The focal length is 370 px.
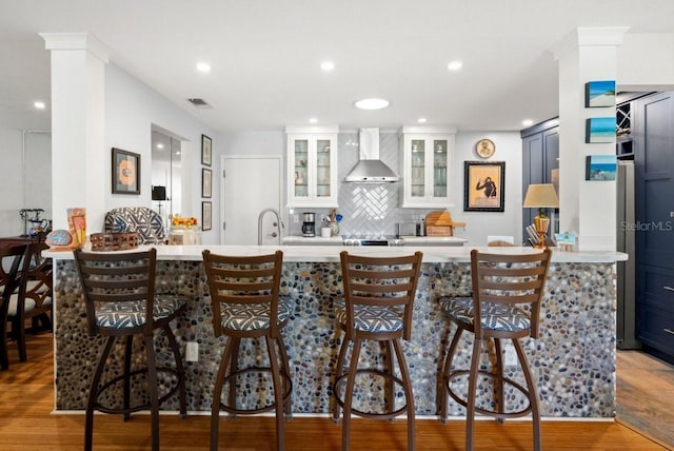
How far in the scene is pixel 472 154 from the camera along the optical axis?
213 inches

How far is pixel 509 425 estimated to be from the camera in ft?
7.38

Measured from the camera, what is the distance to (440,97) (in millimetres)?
3785

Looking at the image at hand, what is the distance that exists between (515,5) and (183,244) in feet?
8.91

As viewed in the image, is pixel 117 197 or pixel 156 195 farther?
pixel 156 195

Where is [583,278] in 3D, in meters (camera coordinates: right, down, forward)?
(1.50, 0.32, 2.26)

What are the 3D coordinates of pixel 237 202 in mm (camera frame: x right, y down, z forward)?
(-1455, -331, 5441)

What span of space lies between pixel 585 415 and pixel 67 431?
10.1 feet

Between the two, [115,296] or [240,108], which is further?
[240,108]

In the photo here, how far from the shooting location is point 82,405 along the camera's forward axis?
235cm

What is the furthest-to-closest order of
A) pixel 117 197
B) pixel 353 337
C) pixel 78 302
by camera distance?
pixel 117 197, pixel 78 302, pixel 353 337

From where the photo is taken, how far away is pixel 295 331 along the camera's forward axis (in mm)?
2311

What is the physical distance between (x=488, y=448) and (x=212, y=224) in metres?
4.23

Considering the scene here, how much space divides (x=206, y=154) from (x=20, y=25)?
8.62 feet

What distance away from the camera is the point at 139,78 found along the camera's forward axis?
3.28 m

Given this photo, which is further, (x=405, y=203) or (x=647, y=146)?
(x=405, y=203)

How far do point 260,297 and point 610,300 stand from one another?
2.08 metres

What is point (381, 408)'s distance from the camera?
2.30m

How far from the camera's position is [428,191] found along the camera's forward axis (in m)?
5.08

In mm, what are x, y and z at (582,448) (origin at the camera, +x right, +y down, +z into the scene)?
(1335, 1210, 2021)

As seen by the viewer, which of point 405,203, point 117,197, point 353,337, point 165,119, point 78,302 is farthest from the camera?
point 405,203

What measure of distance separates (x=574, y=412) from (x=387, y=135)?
3.96m

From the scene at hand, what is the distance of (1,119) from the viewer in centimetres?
510
